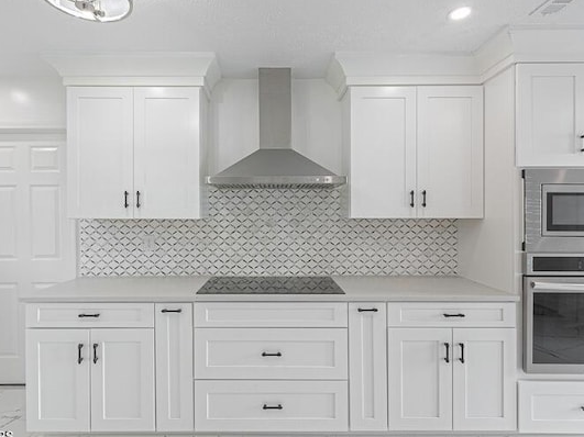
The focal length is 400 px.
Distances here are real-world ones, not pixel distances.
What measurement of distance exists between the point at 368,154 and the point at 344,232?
2.08 ft

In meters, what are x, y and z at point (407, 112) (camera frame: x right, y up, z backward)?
(0.76, 0.70, -2.68)

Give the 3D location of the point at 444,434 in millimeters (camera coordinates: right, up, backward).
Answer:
(900, -1279, -2386)

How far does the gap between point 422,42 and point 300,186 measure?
1157 mm

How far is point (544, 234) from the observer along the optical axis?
2.33 metres

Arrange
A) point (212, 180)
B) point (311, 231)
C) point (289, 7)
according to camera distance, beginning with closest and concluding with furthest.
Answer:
point (289, 7) → point (212, 180) → point (311, 231)

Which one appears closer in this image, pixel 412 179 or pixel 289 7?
pixel 289 7

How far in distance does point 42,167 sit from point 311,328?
240 cm

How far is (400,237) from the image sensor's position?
9.91 ft

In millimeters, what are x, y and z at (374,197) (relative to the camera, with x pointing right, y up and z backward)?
(546, 142, -2678)

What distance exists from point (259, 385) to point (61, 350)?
116 centimetres

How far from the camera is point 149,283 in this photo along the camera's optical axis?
2630 millimetres

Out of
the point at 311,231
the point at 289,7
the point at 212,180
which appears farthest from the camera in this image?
the point at 311,231

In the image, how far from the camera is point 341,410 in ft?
7.52

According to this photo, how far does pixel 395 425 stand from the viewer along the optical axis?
7.60 ft

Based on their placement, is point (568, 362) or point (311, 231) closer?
point (568, 362)

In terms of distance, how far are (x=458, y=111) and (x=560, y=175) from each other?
72 centimetres

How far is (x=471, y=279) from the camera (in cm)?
285

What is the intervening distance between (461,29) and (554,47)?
1.77 feet

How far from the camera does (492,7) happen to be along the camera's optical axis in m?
2.09

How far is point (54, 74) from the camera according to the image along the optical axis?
111 inches

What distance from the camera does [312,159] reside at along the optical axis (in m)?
3.02

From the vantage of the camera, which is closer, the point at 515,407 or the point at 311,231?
the point at 515,407
